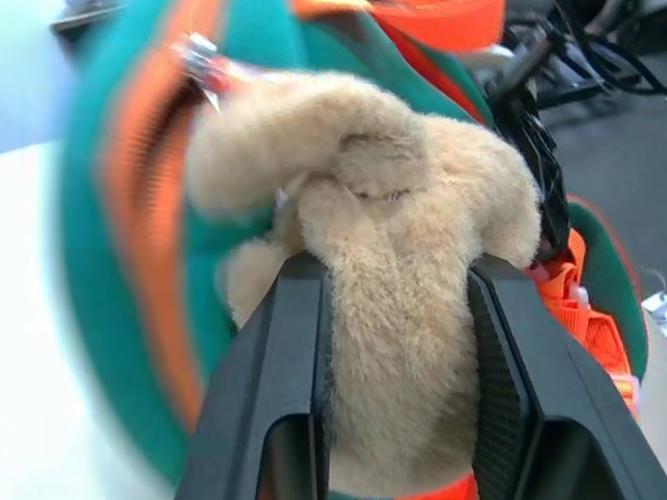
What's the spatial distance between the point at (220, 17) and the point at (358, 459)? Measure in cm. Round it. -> 10 centimetres
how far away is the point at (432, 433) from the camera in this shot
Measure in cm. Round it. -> 8 centimetres
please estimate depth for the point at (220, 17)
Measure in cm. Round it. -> 12 centimetres
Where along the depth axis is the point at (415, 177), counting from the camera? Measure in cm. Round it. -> 9 centimetres
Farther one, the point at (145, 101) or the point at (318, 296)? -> The point at (145, 101)
